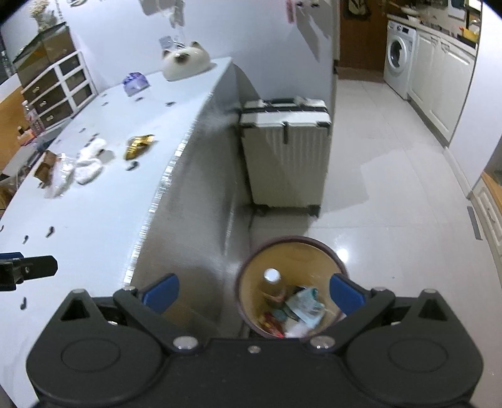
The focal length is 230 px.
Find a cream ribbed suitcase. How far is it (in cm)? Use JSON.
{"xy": [286, 135], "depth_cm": 81.4}
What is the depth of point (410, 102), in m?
1.81
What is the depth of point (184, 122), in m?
0.46
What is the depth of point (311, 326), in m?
0.59
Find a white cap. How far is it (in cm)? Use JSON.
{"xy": [270, 275], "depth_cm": 52.6}
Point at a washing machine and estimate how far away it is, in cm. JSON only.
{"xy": [403, 43], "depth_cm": 145.8}
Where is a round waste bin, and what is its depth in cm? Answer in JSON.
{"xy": [304, 261], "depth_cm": 58.2}
